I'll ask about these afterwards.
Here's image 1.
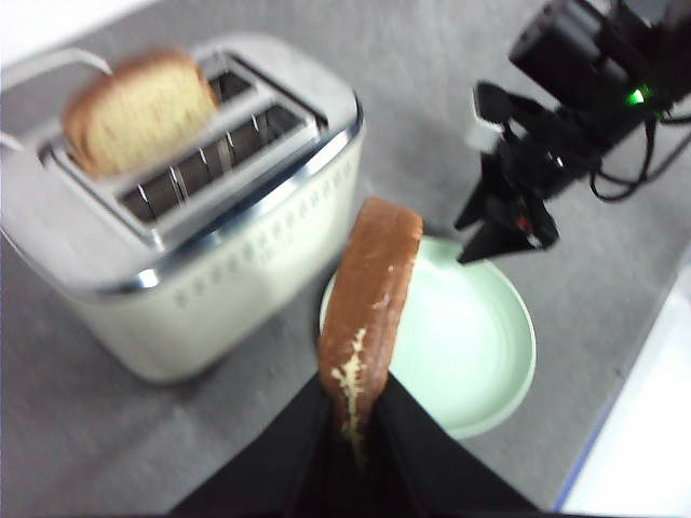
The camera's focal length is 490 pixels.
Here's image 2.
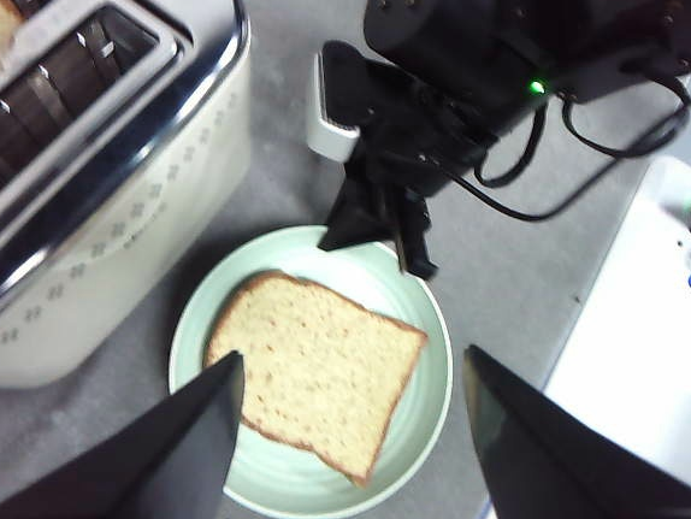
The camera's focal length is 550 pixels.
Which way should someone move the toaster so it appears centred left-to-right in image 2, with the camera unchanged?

right

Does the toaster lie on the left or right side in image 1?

left

